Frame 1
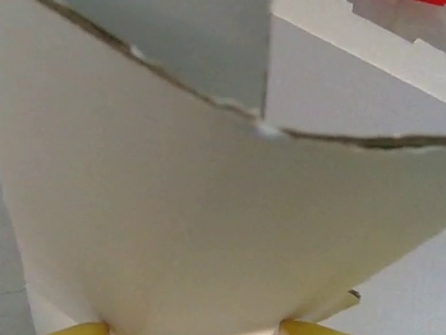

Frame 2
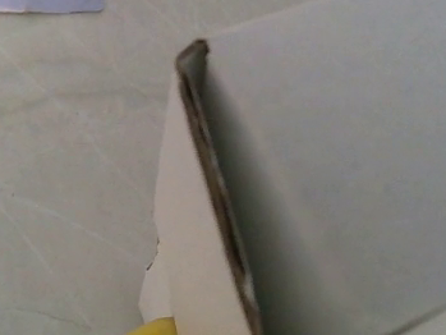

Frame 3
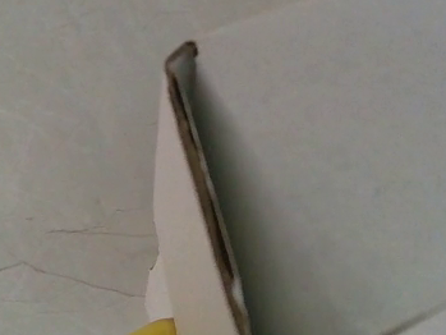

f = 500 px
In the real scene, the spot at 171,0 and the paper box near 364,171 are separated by 0.170 metres, point to point.
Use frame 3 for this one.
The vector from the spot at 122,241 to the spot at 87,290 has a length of 0.024 metres.
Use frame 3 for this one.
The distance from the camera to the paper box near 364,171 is 0.050 metres.
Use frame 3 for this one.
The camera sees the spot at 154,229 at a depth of 0.205 metres.
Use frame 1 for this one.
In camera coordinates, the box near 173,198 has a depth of 0.059 metres.
